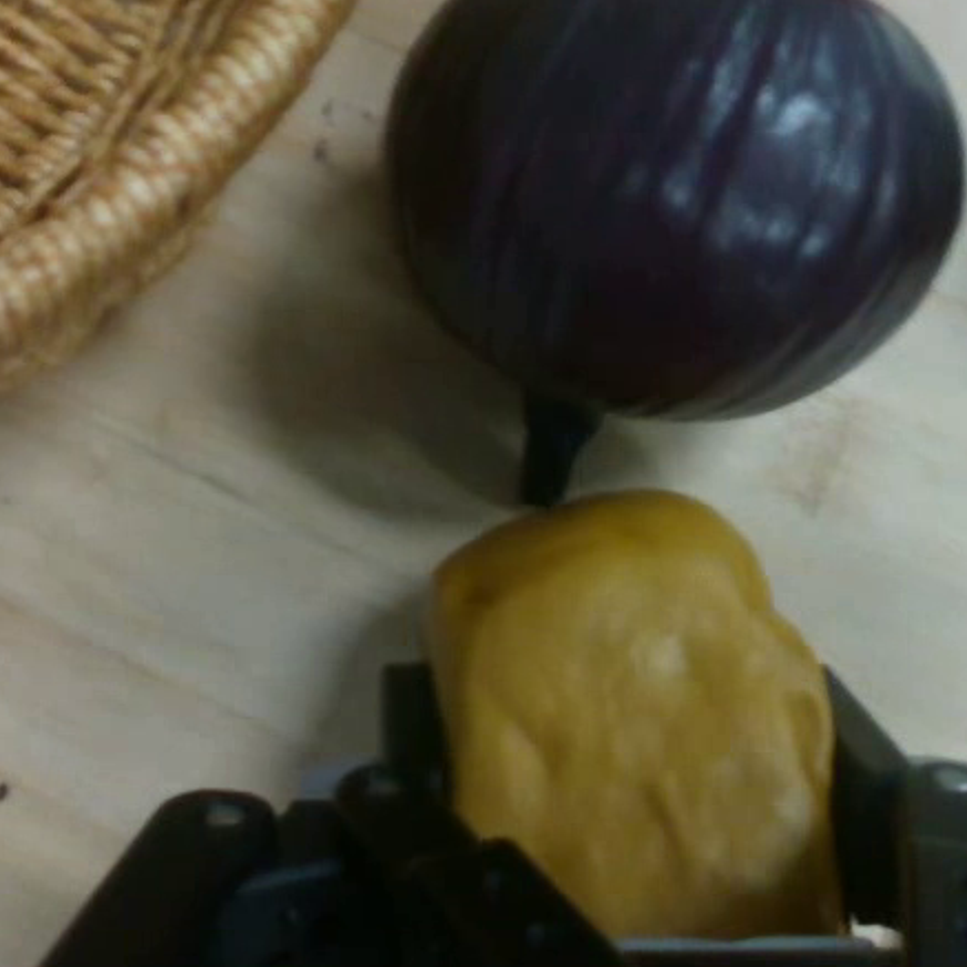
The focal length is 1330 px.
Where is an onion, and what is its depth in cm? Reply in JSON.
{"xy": [678, 171], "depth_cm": 16.4}
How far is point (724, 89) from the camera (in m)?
0.16
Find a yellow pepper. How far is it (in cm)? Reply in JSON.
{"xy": [633, 711], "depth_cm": 15.2}
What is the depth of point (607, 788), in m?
0.15
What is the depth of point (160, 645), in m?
0.22
